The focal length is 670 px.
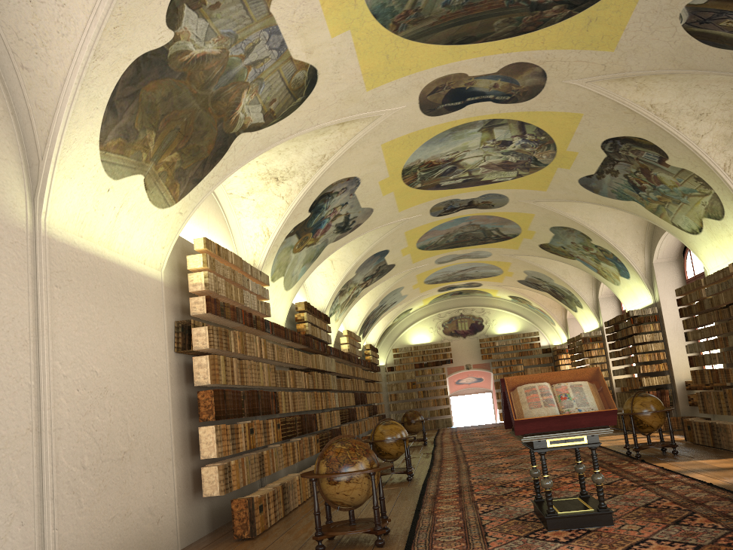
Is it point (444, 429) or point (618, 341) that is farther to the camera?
point (444, 429)

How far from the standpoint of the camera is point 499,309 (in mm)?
39298

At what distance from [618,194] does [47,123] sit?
14.5 meters

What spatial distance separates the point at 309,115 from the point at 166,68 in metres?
3.71

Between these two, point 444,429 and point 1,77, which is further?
point 444,429

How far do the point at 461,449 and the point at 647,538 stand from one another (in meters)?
14.7

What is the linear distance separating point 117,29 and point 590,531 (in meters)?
7.83

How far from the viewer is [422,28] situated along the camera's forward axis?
10417 mm

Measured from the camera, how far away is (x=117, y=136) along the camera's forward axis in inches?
320

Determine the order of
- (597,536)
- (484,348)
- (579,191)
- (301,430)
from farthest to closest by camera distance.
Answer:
(484,348) > (579,191) > (301,430) > (597,536)

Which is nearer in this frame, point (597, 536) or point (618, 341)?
point (597, 536)

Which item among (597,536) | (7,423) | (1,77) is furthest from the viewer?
(597,536)

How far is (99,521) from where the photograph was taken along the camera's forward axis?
7.59 metres

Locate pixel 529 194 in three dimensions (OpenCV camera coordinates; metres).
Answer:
(4.76, -2.34, 19.61)

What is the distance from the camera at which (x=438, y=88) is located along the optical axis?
1256 centimetres

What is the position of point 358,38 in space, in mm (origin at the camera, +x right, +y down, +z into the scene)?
(-113, -3553, 10112)

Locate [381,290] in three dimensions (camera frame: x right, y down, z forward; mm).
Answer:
(662, 681, 29313)

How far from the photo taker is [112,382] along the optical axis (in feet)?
27.4

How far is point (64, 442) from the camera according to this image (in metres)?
7.12

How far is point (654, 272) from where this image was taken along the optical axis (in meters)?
21.4

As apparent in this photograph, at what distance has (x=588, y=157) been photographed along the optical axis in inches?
630

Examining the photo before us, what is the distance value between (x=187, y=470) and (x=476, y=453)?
440 inches

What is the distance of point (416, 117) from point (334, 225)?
460cm
